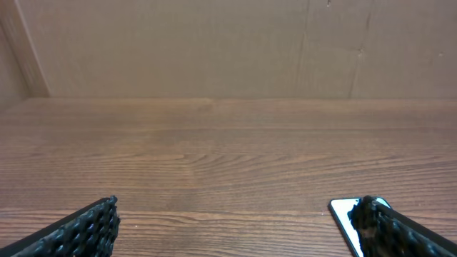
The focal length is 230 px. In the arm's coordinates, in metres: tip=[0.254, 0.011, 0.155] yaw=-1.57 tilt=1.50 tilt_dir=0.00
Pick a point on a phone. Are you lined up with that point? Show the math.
Phone: pixel (340, 205)
Spot straight below the gripper: below the picture
Gap right in the picture ≈ 0.147 m
Gap up in the picture ≈ 0.145 m
Picture right, in the arm's axes = (cos(yaw), sin(yaw)) = (cos(-1.57), sin(-1.57)) = (0.001, -1.000)
Picture up, in the arm's axes = (-sin(yaw), cos(yaw)) = (1.000, 0.001)
Move = gap right · picture right + gap up · picture up = 0.147 · (0.001, -1.000) + 0.145 · (1.000, 0.001) = (0.145, -0.147) m
Target = tip + move = (0.254, 0.011) + (0.145, -0.147) = (0.399, -0.136) m
Length of the move = √(0.145² + (-0.147)²) = 0.206 m
Lined up (within 0.02 m)? 0.206 ≥ 0.02, so no
